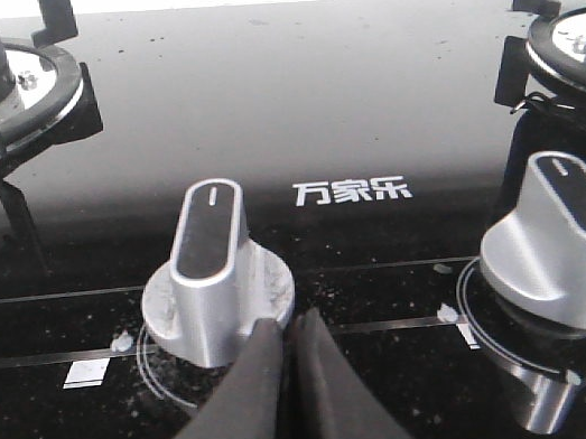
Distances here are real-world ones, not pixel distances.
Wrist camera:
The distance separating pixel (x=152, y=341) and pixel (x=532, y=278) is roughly 4.7 in.
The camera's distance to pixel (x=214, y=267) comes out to 5.5 in.
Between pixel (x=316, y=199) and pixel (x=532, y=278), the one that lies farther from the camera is pixel (x=316, y=199).
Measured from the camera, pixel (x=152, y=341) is 7.0 in away.
